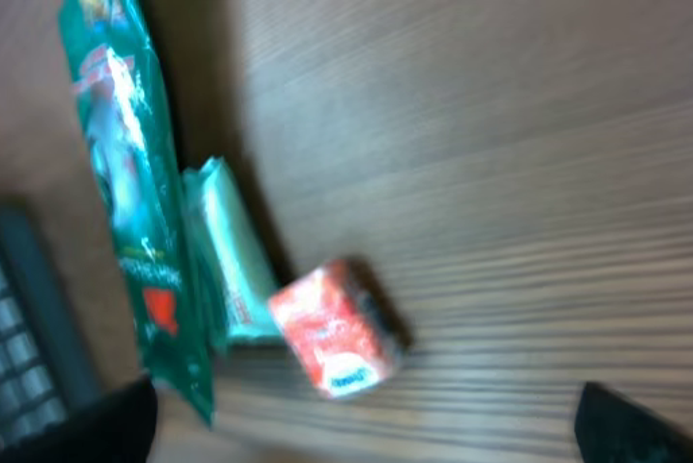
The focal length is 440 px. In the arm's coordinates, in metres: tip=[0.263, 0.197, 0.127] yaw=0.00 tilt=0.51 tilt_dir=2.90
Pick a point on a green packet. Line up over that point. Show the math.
Green packet: at (225, 242)
Where the gripper would land: (506, 236)
Offset right in the picture ≈ -0.165 m
Offset up in the picture ≈ -0.023 m
Picture right, in the arm's axes = (cos(yaw), sin(yaw)) = (cos(0.00), sin(0.00)) = (1.000, 0.000)
Picture up, in the arm's axes = (-sin(yaw), cos(yaw)) = (0.000, 1.000)
Move = offset right × picture right + offset up × picture up = -0.165 × (1.000, 0.000) + (-0.023) × (0.000, 1.000) = (-0.165, -0.023) m
Goal = tip + move = (0.263, 0.197) + (-0.165, -0.023) = (0.098, 0.174) m
Length of the move = √((-0.165)² + (-0.023)²) = 0.167 m
Already lined up (within 0.02 m)? 0.167 ≥ 0.02, so no
